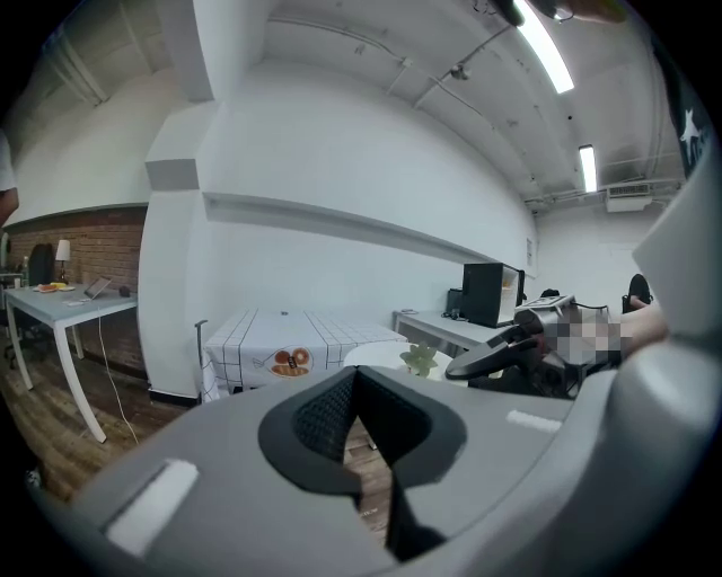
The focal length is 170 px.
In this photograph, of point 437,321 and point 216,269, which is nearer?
point 216,269

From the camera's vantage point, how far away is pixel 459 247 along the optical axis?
1659 mm

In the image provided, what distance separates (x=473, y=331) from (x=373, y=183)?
1.264 meters

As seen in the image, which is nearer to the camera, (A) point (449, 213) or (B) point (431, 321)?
(B) point (431, 321)

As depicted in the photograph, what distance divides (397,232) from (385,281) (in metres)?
0.449

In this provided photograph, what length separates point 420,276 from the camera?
157.7 centimetres

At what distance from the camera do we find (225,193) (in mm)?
794

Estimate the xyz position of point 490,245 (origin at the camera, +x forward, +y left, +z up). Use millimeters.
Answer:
(1897, -1715, 551)

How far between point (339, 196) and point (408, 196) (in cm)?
62.4

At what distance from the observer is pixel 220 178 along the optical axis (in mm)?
769

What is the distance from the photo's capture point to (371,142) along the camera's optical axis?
3.816ft

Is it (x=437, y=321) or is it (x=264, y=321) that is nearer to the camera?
(x=264, y=321)

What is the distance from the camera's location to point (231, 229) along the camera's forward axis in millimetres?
949

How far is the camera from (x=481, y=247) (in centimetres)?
179.3

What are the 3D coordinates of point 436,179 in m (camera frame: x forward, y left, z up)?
(1.458, -0.759, 1.074)

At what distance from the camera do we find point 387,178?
1.231 meters

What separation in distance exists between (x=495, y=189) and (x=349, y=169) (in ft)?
8.119
